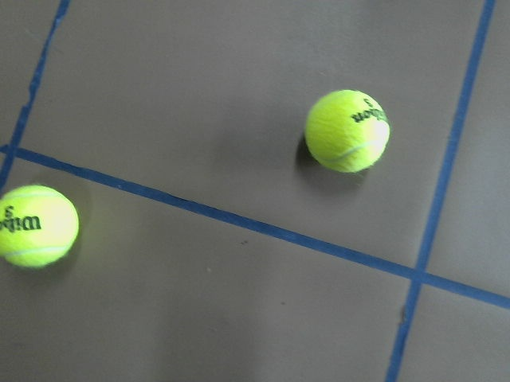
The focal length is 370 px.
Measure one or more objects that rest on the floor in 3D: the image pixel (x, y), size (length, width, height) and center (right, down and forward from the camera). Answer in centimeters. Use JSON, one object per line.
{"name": "yellow tennis ball", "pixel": [347, 130], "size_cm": [6.5, 6.2, 6.4], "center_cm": [7.4, -4.6, 31.5]}

